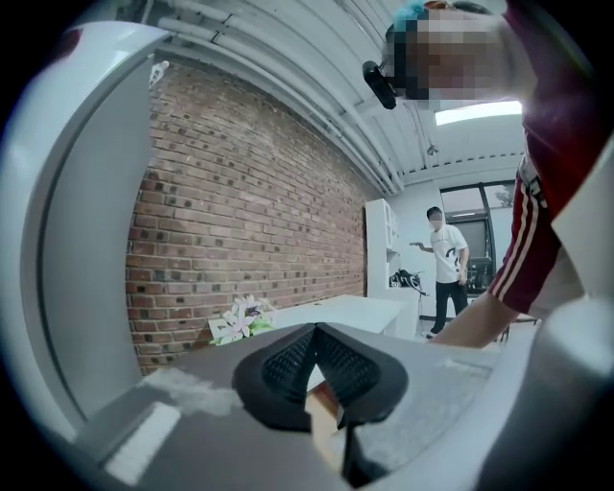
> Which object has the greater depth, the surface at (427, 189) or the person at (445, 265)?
That's the surface at (427, 189).
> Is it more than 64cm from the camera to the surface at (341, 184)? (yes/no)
Yes
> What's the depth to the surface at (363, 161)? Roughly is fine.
About 179cm.
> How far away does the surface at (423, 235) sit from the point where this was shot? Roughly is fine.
Somewhere near 224cm.
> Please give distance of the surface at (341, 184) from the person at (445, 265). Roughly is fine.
148cm or so.
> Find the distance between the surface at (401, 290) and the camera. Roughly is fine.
144cm or so.
